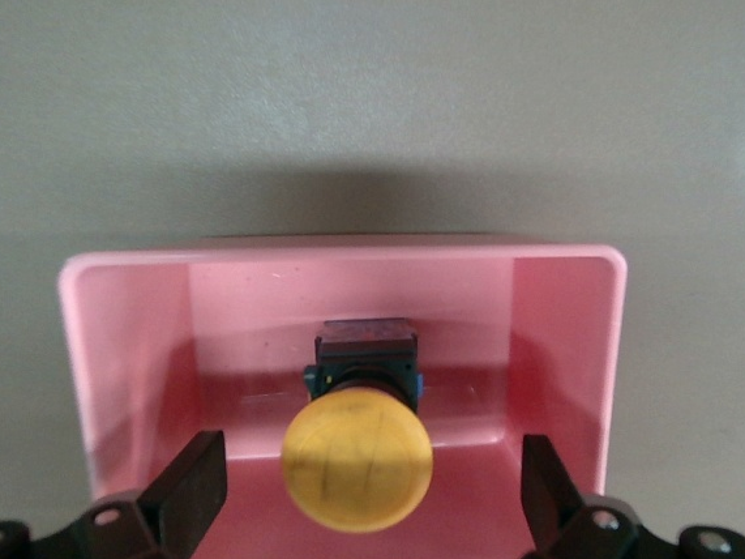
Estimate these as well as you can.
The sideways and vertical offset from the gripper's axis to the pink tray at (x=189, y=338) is 7 cm left and 3 cm up.
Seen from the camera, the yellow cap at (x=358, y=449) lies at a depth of 12 cm.
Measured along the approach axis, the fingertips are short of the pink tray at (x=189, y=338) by 3 cm.
